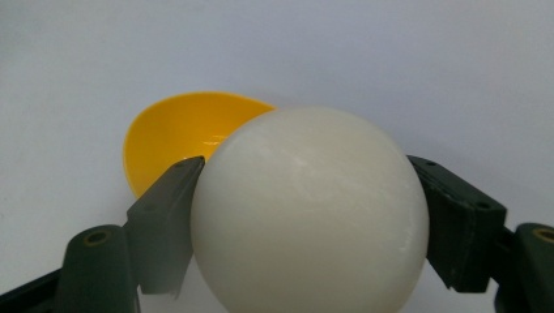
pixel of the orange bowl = (177, 133)
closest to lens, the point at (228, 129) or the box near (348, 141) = not in the image
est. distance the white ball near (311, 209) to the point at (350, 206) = 1 centimeter
